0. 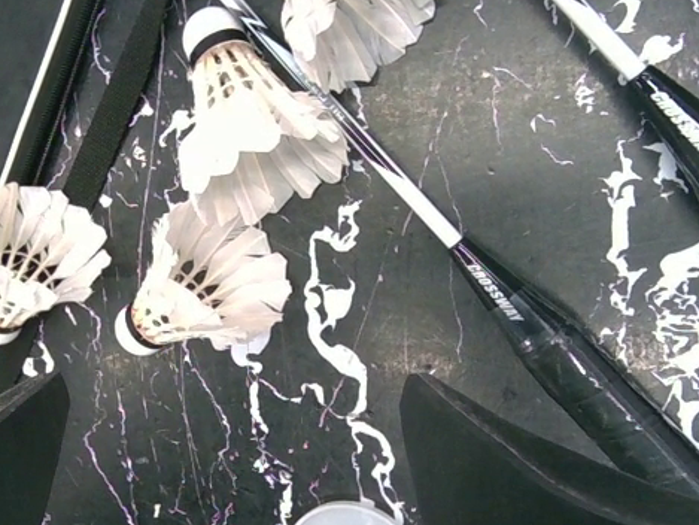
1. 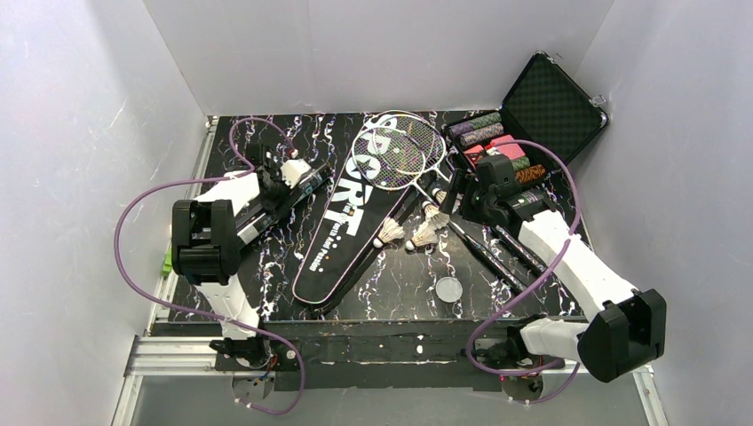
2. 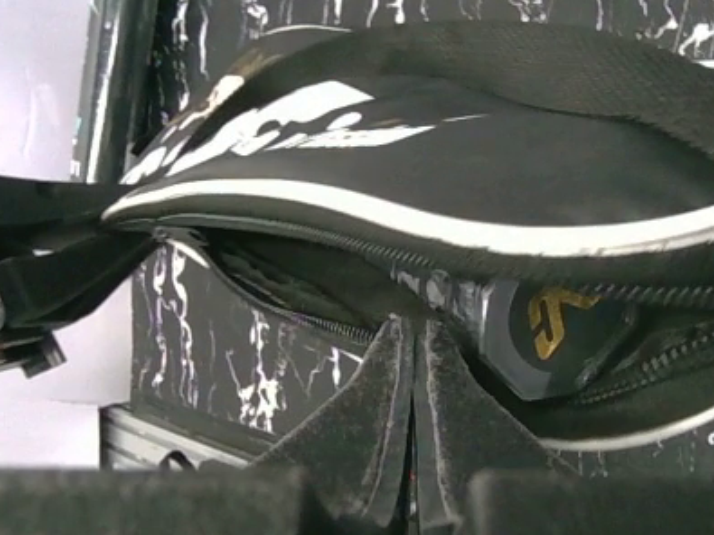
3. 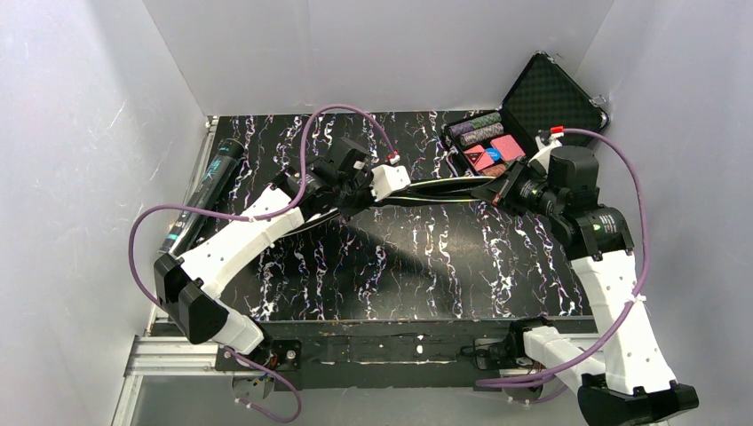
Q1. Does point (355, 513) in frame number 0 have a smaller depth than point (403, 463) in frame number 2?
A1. No.

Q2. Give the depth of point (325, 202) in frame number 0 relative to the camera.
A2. About 28.6 cm.

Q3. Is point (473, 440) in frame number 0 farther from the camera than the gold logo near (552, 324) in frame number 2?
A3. No.

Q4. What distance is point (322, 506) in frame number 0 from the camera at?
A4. About 30.3 cm.

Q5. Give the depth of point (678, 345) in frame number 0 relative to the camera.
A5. About 26.9 cm.

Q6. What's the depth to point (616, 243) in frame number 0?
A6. About 26.8 cm.

